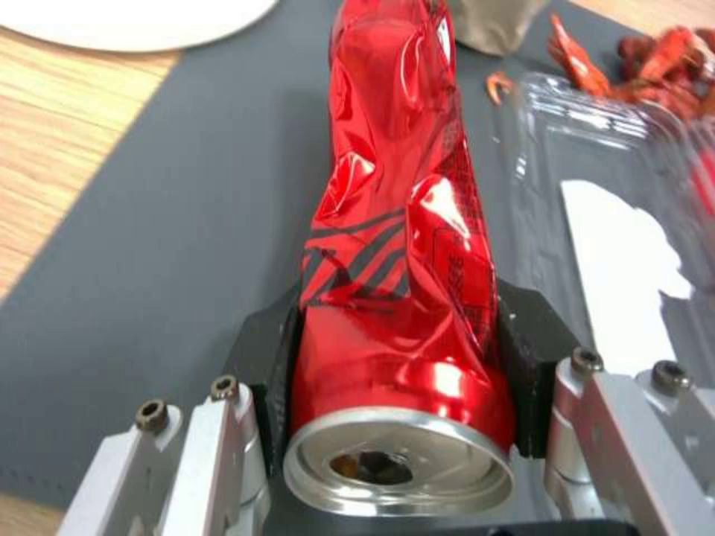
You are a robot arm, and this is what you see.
**Any idea how far the spot at pixel 54,350 is from the spot at pixel 228,154, in inches? Round it. Say it as you would aloud.**
four inches

**How much distance lies between the spot at pixel 479,71 and the spot at pixel 567,391, point to point, in inches? Round it. Say it as you would aloud.**
eight inches

**Checking: how far is the spot at pixel 153,356 from my camera right now, in inches? Round it. Say it as you would aloud.**
five inches

**Is the distance from the camera to the spot at pixel 595,394 greater than the distance to the spot at pixel 54,350? (Y/N)**
N

**Which of the two, the spot at pixel 567,391 or the spot at pixel 479,71, is further from the camera?**
the spot at pixel 479,71

**What's the z-distance of the spot at pixel 456,429 from the camera, in inches? Round it. Say it as you would aloud.**
three inches

**From the camera, how far is the spot at pixel 228,154, in inches? Round it. Say it as you would aloud.**
seven inches

**Estimate how far the spot at pixel 456,429 lies from the spot at pixel 595,394 in the physical scene. Answer in inches. Round it. Say it as you would aloud.**
one inch

